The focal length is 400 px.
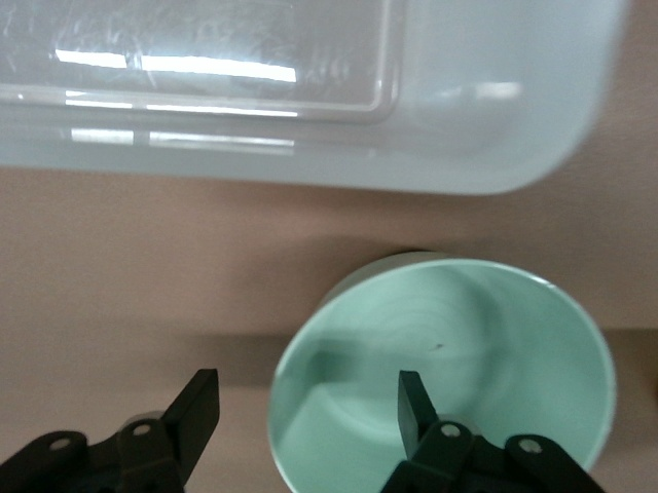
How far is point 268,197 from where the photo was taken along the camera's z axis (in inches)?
6.26

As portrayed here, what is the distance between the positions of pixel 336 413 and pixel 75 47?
0.593 ft

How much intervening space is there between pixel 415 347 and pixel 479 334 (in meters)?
0.029

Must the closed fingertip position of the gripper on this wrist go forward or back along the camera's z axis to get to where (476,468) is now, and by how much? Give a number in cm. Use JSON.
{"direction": "back", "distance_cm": 6.2}

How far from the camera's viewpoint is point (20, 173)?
15.3cm

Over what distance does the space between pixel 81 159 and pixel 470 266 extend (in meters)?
0.142

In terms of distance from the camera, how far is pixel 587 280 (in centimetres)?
17.3

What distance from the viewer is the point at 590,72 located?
0.149 m

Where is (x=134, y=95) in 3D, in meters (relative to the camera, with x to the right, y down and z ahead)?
(-0.074, -0.059, 0.149)

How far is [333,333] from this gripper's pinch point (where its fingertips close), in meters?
0.030

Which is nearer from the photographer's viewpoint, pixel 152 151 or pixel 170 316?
pixel 152 151

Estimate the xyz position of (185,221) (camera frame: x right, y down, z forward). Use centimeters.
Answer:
(-5.9, -1.2, 16.1)

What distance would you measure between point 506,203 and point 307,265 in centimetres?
8.6

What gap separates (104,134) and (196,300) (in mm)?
74

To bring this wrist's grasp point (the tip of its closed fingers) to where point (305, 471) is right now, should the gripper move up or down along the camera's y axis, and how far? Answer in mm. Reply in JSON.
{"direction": "down", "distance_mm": 22}

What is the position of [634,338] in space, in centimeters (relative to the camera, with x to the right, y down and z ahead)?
(13.9, 4.0, 18.2)

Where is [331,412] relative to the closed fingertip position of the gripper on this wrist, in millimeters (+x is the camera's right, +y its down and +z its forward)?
(10, 11, 17)

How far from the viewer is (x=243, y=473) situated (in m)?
0.196

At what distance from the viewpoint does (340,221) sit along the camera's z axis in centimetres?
16.3

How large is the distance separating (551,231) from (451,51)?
8.4 centimetres

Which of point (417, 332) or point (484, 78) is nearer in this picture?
point (484, 78)

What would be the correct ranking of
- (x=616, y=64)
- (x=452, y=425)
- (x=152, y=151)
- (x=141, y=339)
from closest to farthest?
1. (x=152, y=151)
2. (x=452, y=425)
3. (x=616, y=64)
4. (x=141, y=339)

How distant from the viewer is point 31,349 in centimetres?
17.5

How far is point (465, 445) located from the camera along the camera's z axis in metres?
0.105

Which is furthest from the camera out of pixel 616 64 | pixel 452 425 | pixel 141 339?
pixel 141 339

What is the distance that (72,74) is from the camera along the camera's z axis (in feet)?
0.478

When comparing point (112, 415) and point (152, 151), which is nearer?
point (152, 151)
